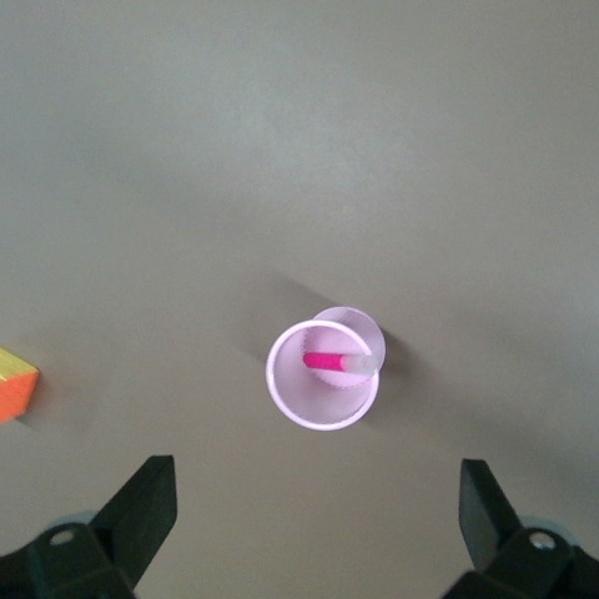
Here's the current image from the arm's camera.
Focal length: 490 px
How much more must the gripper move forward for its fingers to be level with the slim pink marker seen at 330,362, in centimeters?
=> 24.4 centimeters
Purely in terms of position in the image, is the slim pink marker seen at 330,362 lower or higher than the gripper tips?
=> higher
